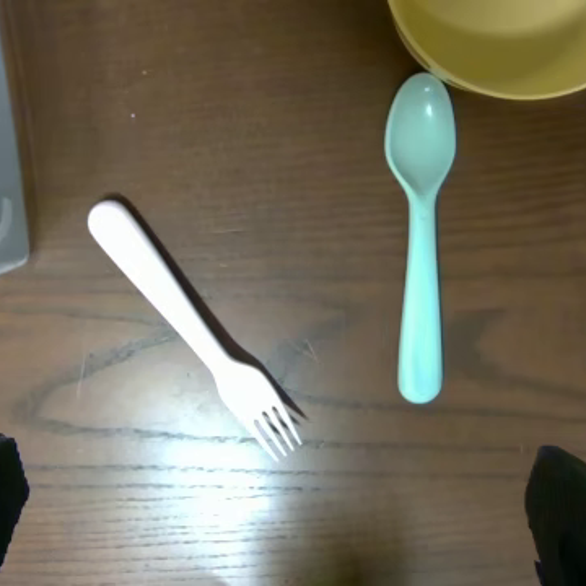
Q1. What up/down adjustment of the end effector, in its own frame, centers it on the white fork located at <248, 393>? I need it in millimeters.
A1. 94 millimeters down

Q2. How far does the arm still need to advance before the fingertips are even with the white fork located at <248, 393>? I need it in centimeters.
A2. 16.0 centimeters

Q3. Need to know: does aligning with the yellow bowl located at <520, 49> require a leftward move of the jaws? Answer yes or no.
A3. No

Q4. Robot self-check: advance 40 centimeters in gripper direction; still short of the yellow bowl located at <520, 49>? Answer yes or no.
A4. No

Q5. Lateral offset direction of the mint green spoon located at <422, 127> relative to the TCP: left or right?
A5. Right

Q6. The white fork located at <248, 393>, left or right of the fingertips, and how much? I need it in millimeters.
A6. 11 millimeters to the left

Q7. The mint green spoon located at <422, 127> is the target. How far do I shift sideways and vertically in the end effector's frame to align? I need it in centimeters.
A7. 7.2 centimeters to the right / 3.8 centimeters up

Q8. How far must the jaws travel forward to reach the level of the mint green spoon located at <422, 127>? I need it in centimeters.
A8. 18.6 centimeters

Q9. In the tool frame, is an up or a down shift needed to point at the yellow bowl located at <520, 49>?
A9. Up

